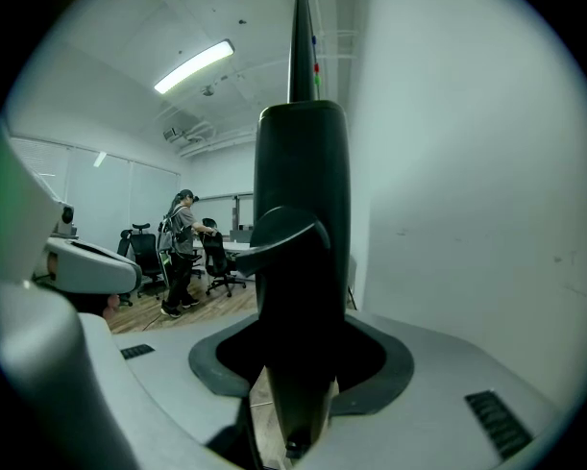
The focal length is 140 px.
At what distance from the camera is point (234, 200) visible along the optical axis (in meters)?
2.898

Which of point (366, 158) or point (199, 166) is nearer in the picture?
point (366, 158)

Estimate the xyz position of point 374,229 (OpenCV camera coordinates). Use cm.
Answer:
(73.3, -5.2, 121.1)

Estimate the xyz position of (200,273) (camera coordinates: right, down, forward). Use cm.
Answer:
(-205.4, 84.6, 284.3)

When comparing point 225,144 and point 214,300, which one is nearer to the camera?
point 214,300

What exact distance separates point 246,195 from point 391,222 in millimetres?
2648

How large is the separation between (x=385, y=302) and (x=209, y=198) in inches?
139.98

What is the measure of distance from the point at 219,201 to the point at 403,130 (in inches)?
130.00

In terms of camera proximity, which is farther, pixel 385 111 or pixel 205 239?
pixel 205 239

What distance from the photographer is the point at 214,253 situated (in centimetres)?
205.7

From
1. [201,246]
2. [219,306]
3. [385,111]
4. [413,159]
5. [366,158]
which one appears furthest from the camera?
[201,246]

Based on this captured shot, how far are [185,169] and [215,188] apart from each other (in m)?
1.112

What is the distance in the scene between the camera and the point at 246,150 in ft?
8.958

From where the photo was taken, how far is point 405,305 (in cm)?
60.6

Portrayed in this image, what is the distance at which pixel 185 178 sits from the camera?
2.985 m

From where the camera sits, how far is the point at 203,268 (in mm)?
2961

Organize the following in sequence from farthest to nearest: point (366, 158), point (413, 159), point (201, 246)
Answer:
1. point (201, 246)
2. point (366, 158)
3. point (413, 159)

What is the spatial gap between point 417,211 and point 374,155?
85.1 centimetres

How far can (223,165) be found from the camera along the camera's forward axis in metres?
2.864

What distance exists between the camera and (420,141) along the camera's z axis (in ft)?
1.502

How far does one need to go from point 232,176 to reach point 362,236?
275.3 centimetres

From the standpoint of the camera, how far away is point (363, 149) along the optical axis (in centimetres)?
141.2

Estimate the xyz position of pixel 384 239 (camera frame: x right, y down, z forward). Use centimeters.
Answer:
(68.9, 3.7, 98.4)
